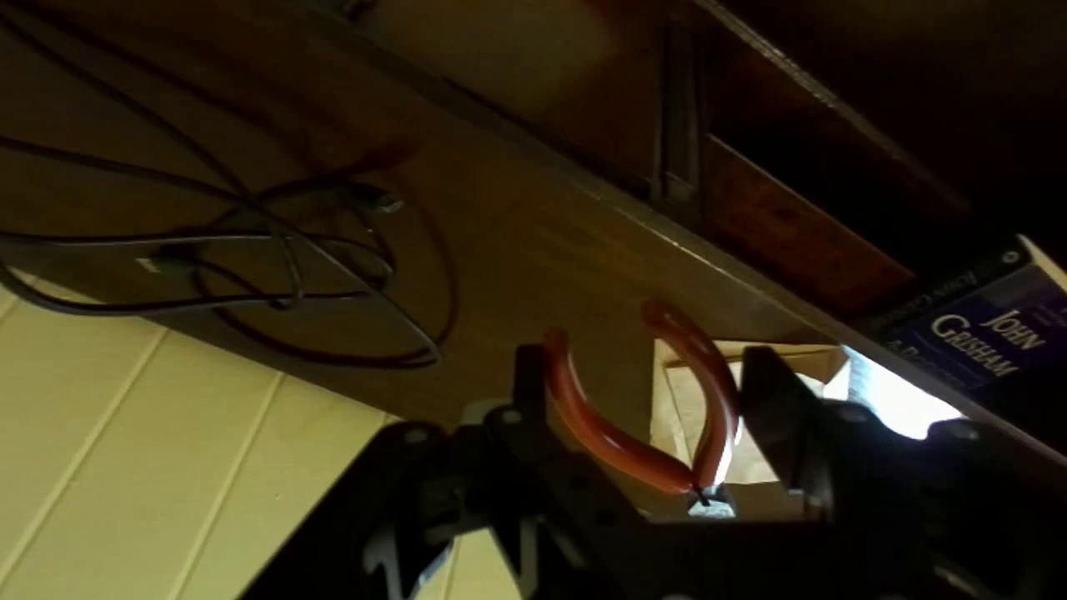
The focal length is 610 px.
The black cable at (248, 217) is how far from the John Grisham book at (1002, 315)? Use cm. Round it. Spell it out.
forty-nine centimetres
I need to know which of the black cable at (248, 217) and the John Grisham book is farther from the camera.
the John Grisham book
